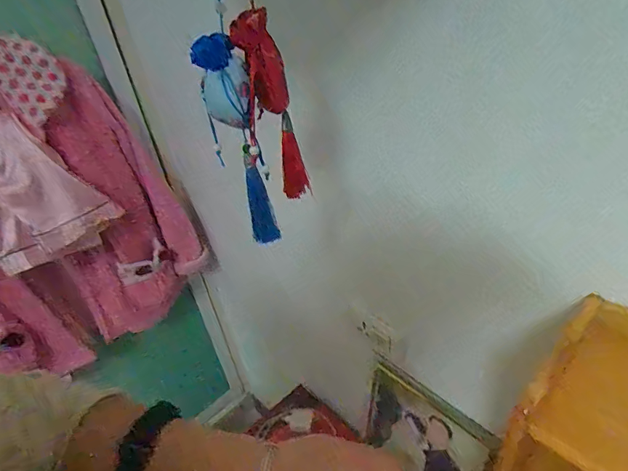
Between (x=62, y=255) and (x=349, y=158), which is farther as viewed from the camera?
(x=62, y=255)

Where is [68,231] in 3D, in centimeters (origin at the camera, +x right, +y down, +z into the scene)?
(-45.1, -0.7, 75.6)

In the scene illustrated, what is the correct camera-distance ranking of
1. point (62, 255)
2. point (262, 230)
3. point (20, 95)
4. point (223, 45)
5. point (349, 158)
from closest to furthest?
point (223, 45), point (262, 230), point (349, 158), point (20, 95), point (62, 255)

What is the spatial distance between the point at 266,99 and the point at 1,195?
23.94 inches

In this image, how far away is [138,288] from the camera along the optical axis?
2.980ft

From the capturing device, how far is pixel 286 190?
41.0 centimetres

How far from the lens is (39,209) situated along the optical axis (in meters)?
0.717

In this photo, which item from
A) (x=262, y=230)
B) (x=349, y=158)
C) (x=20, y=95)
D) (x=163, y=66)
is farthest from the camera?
(x=20, y=95)

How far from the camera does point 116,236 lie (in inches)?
32.28

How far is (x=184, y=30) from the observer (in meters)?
0.313

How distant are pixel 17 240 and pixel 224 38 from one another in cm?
65.1

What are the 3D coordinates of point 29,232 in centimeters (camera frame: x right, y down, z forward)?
(-50.7, -0.5, 73.3)

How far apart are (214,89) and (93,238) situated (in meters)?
0.605

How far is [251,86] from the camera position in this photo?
30.3 centimetres

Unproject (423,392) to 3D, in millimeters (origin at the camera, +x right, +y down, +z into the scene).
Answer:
(191, 274, 720)

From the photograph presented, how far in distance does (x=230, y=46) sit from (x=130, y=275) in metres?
0.708

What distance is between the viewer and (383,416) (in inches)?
29.28

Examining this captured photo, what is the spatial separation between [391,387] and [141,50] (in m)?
0.648

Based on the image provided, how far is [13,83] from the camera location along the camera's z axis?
670 mm

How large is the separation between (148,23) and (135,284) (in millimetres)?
728

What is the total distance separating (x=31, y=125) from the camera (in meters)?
0.670

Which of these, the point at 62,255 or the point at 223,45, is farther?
the point at 62,255

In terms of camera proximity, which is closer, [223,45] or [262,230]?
[223,45]
